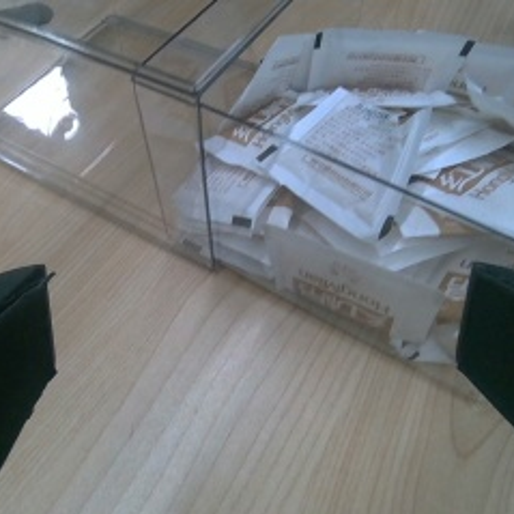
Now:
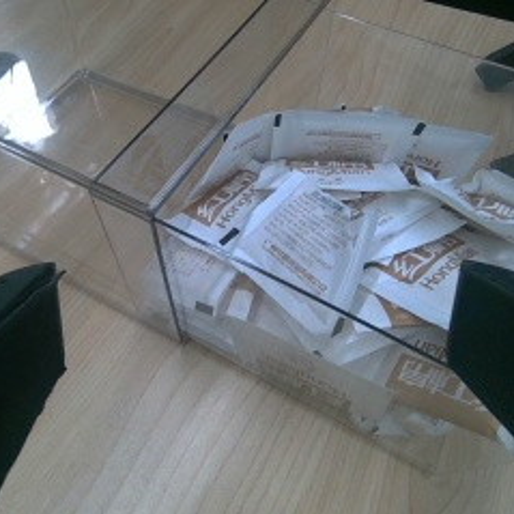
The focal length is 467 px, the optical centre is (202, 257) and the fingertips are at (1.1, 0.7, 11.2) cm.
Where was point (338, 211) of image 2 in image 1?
[384, 119]
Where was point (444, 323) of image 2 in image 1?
[497, 229]
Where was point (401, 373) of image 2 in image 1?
[447, 289]
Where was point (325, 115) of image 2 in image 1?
[368, 33]
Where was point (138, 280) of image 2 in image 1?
[172, 201]
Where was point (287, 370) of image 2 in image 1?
[326, 288]
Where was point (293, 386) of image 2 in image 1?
[331, 307]
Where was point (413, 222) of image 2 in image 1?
[461, 139]
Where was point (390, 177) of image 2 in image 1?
[435, 98]
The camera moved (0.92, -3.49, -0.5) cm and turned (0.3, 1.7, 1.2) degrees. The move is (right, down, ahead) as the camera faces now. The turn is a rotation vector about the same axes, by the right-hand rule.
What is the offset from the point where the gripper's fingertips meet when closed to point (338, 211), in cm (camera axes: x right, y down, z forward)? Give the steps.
Match in image 1: (384, 119)
Lens distortion: small
Corrected for the turn = (384, 119) rotated by (-0.3, -1.7, -1.2) degrees = (365, 120)
Shift in y = 120 - 211 = -91 px
Pixels from centre = 120 - 257 = -137 px
Depth = (focal length * move down - pixels from centre * move ahead) / shift = (467 * (-3.49) - (-137) * (-0.5)) / (-91) = (-1629.83 - 68.5) / (-91) = -1698.33 / (-91) = 18.7 cm
Right of the camera = (x - centre x) * depth / focal length = (338 - 202) * 18.7 / 467 = 5.4 cm
Down from the camera = (y - centre y) * depth / focal length = (211 - 257) * 18.7 / 467 = -1.8 cm
Offset = (right, down, depth) - fingertips = (5.4, -1.8, 18.7) - (1.1, 0.7, 11.2) = (4.3, -2.5, 7.5) cm
Between the fingers? no
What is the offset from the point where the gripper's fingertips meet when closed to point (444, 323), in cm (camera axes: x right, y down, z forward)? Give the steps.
Match in image 1: (497, 229)
Lens distortion: small
Corrected for the turn = (497, 229) rotated by (-0.3, -1.7, -1.2) degrees = (477, 226)
Shift in y = 226 - 323 = -97 px
Pixels from centre = 226 - 257 = -31 px
Depth = (focal length * move down - pixels from centre * move ahead) / shift = (467 * (-3.49) - (-31) * (-0.5)) / (-97) = (-1629.83 - 15.5) / (-97) = -1645.33 / (-97) = 17.0 cm
Right of the camera = (x - centre x) * depth / focal length = (444 - 202) * 17.0 / 467 = 8.8 cm
Down from the camera = (y - centre y) * depth / focal length = (323 - 257) * 17.0 / 467 = 2.4 cm
Offset = (right, down, depth) - fingertips = (8.8, 2.4, 17.0) - (1.1, 0.7, 11.2) = (7.7, 1.7, 5.8) cm
Between the fingers? no
